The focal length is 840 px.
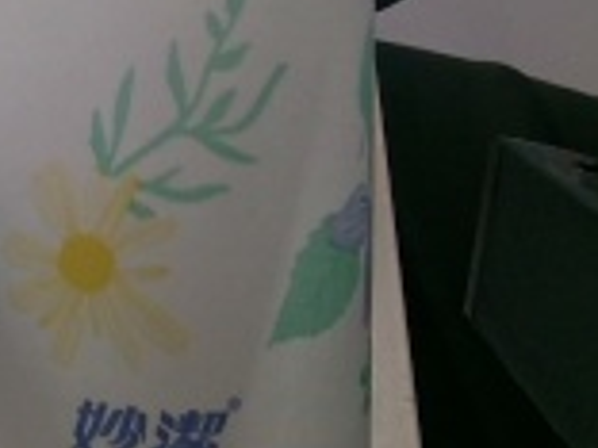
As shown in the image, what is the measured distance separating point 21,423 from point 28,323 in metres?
0.01

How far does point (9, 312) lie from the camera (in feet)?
0.28

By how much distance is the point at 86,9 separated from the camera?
8.0 cm

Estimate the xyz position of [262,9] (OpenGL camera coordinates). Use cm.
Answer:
(-0.4, 2.2, -8.4)

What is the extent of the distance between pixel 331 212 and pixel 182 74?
2.2 cm

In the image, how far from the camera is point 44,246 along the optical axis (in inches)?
3.26

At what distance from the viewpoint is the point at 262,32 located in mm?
84

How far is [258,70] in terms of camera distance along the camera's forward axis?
8.4 centimetres

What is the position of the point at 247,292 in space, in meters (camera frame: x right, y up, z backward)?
(-0.006, -0.007, -0.086)

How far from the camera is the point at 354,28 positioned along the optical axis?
0.309ft

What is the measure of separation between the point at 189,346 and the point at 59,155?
0.02 m

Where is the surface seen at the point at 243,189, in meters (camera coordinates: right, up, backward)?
(-0.006, 0.003, -0.084)

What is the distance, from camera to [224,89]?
8.3cm

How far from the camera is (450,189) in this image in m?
0.34

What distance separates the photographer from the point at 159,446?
0.09 metres

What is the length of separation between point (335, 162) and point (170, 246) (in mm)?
20
